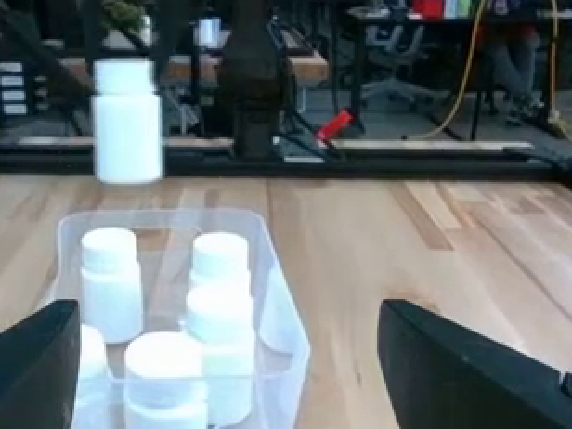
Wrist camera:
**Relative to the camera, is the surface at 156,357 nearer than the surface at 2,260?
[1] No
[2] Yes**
2

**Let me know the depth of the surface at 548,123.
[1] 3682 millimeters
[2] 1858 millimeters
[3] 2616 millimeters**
1

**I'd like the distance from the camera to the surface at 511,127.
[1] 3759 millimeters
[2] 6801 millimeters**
1

